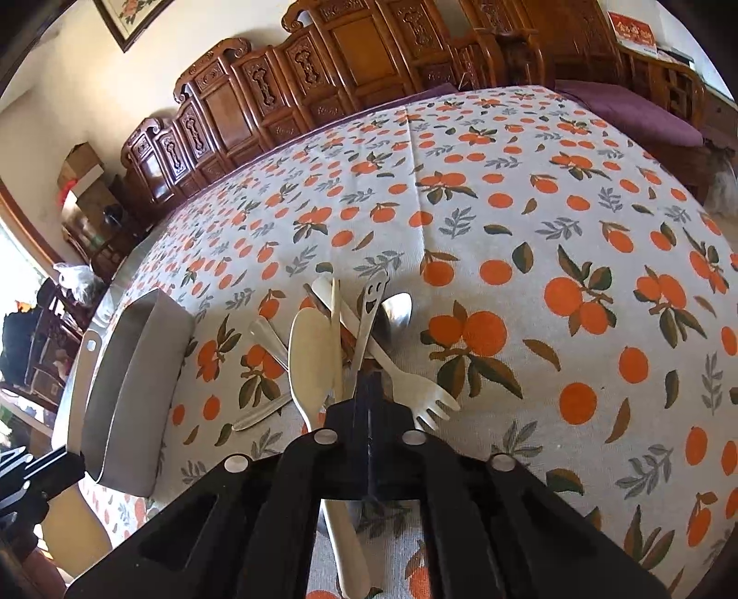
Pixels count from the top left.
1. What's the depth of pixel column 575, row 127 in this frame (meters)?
0.231
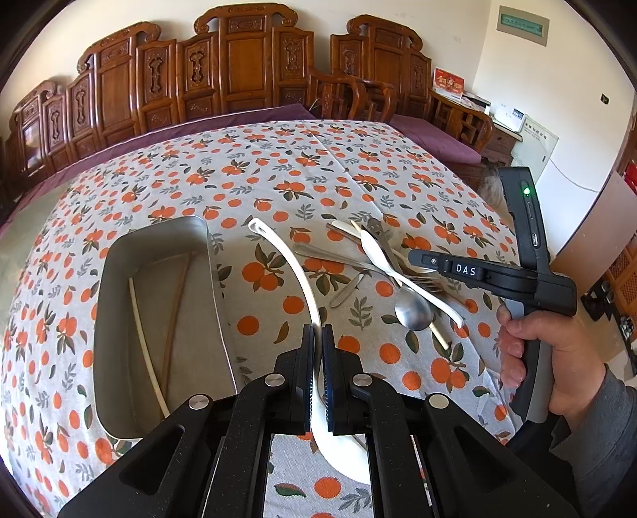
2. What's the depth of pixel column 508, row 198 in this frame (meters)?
0.139
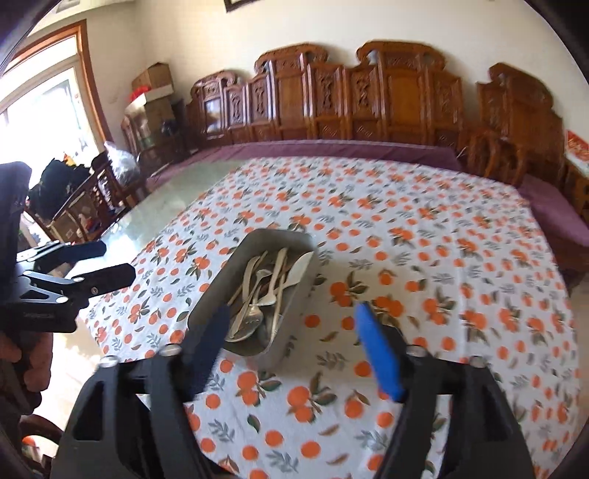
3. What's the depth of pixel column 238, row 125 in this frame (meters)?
1.503
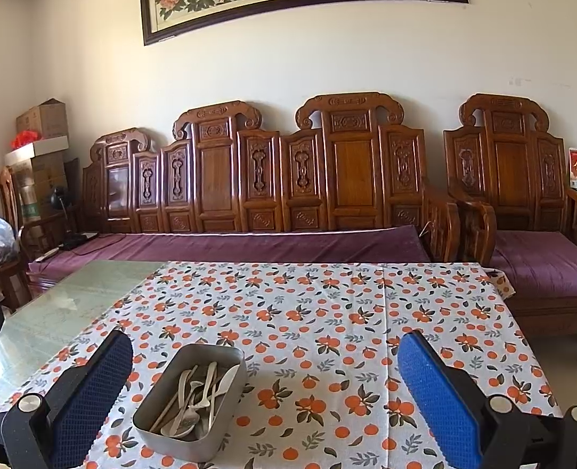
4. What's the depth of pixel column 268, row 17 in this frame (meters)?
1.443
